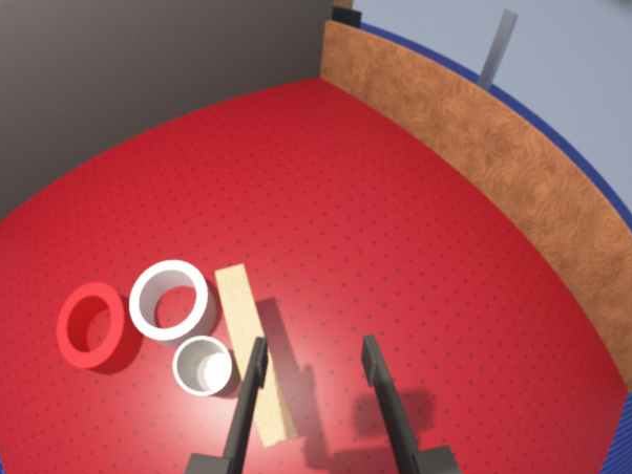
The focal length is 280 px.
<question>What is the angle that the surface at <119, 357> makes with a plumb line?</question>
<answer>0 degrees</answer>
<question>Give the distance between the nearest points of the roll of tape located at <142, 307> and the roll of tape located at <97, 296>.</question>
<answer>1.0 cm</answer>
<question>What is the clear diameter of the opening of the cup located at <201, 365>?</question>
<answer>5.2 cm</answer>
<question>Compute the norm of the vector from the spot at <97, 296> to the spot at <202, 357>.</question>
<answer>15.8 cm</answer>
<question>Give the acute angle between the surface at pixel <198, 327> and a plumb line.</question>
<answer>1 degree</answer>
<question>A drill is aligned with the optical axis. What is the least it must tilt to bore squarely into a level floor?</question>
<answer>36 degrees</answer>
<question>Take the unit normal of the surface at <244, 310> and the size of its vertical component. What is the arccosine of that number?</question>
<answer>0 degrees</answer>
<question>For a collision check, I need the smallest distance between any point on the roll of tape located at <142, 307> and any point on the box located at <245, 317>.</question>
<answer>2.2 cm</answer>
